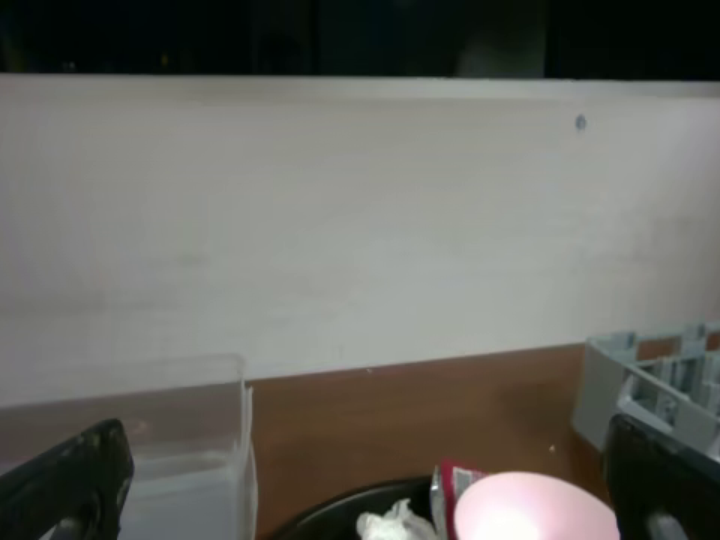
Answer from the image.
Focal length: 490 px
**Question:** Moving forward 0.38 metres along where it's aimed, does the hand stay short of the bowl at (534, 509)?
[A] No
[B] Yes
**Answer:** [A] No

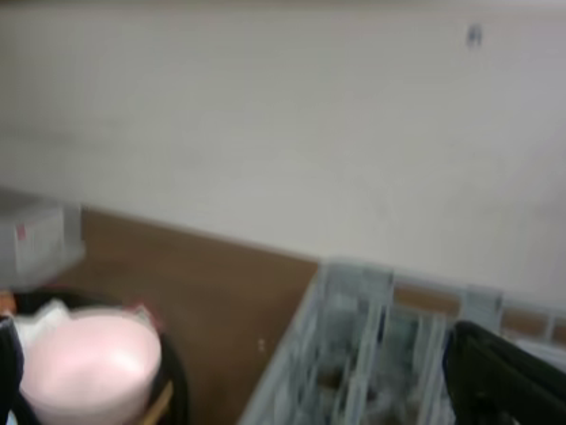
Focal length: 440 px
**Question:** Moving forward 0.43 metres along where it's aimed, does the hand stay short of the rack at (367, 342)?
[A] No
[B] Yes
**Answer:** [A] No

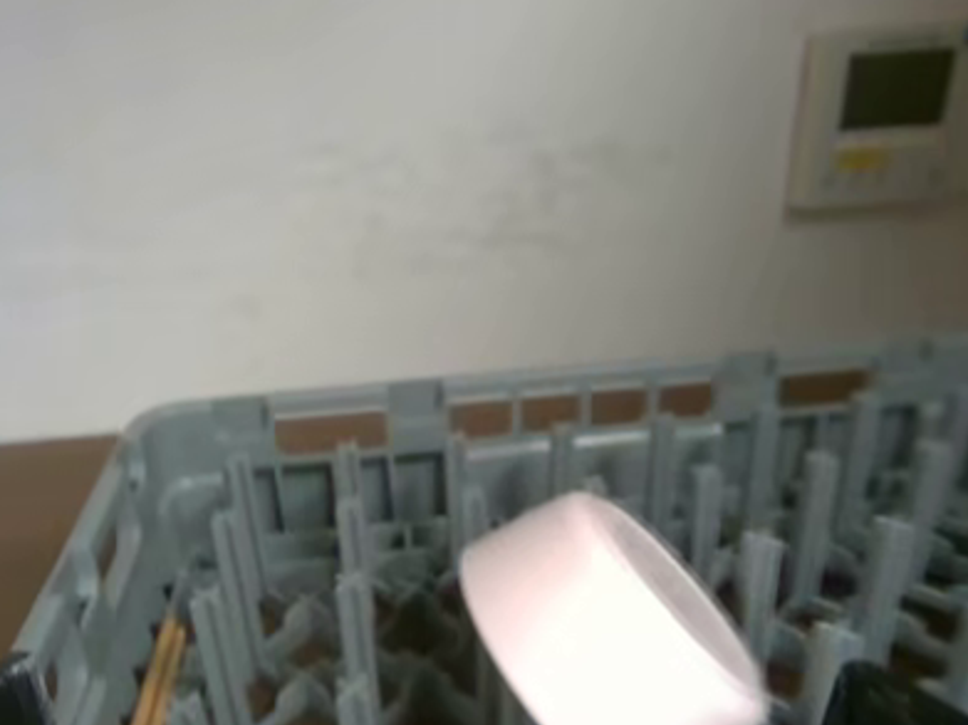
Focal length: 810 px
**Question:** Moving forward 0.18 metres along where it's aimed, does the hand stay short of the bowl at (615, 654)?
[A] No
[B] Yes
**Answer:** [A] No

